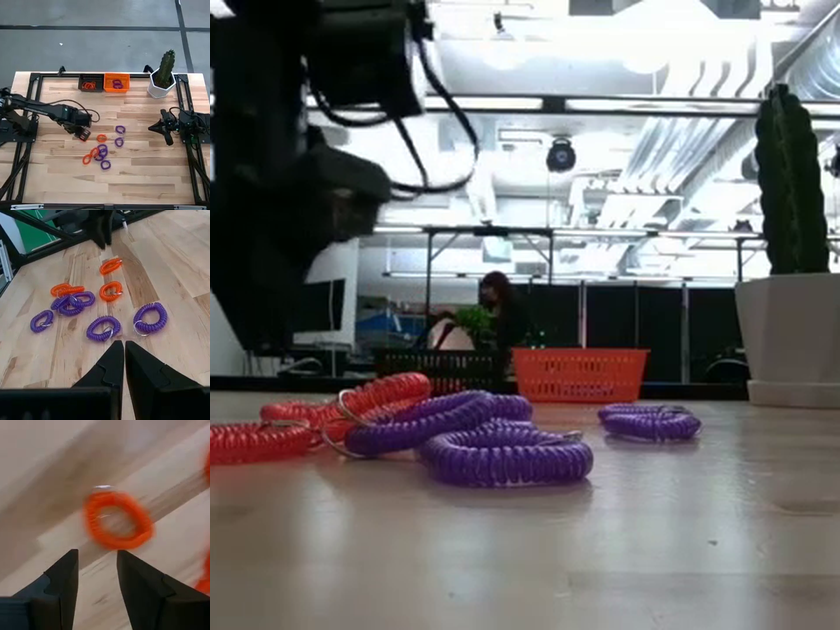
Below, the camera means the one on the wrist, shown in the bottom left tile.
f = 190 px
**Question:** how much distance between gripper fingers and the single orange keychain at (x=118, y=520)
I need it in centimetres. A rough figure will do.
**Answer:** About 4 centimetres.

